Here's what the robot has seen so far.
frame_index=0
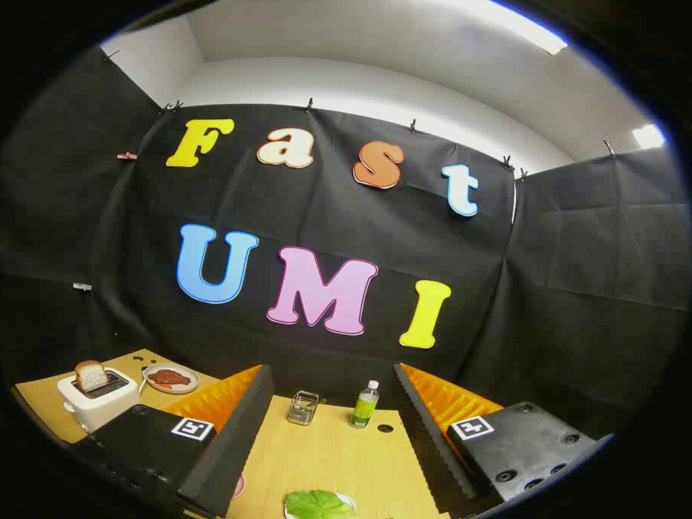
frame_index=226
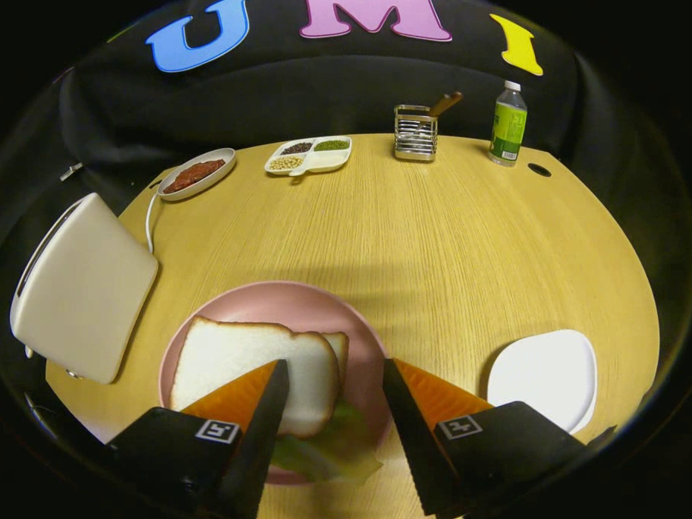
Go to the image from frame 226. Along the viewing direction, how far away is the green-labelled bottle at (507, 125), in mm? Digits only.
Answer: 306
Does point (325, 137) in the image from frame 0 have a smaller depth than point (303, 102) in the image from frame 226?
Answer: No
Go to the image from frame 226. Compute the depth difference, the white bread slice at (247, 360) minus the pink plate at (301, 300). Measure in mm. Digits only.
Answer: -67
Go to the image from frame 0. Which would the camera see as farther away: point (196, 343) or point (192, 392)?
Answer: point (196, 343)
